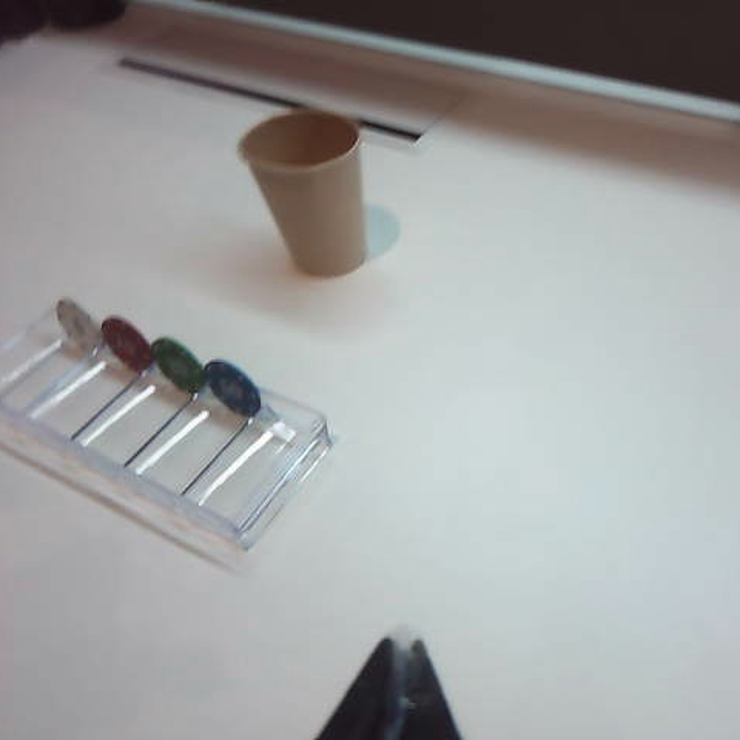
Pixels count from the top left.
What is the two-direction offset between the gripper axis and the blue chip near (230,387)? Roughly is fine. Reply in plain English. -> It's 13 cm left and 13 cm down.
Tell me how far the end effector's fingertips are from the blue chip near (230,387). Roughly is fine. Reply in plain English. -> Approximately 32 cm.
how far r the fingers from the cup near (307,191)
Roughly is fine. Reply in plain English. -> It's 37 cm.
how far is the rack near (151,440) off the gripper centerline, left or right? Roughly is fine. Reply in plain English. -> 17 cm left.
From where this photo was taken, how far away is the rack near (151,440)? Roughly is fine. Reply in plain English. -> Estimated at 39 cm.
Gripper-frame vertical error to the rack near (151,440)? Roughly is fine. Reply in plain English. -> Shift 16 cm down.
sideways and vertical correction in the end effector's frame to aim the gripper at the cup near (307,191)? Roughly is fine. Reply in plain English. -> Move the gripper 9 cm left and 5 cm down.
